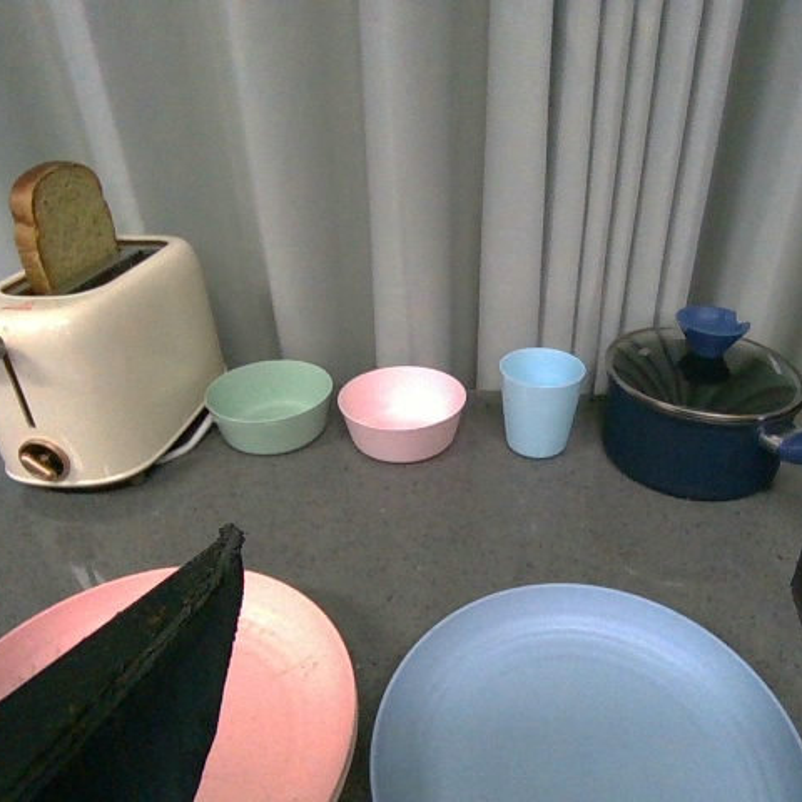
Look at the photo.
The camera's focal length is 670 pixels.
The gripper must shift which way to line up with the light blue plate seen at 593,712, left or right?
right
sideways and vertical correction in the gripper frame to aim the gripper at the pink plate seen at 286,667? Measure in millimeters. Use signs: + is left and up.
(113, -265)
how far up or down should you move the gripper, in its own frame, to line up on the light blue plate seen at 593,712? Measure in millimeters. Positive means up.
-274
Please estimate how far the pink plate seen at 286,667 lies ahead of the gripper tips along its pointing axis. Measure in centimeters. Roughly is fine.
19
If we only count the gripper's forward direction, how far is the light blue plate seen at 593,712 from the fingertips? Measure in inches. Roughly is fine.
7
